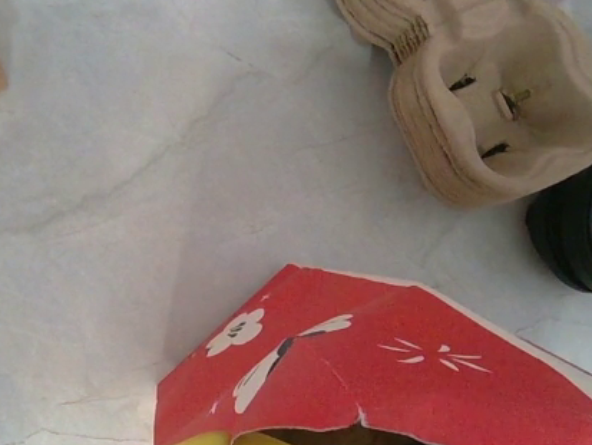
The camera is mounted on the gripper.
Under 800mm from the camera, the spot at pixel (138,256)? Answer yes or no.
Yes
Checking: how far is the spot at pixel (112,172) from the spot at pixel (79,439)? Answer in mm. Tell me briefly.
159mm or so.
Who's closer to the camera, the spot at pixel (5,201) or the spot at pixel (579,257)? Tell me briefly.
The spot at pixel (5,201), it seems.
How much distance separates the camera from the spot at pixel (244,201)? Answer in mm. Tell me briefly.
Roughly 358mm.
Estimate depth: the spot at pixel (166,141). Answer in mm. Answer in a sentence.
I'd say 350mm.
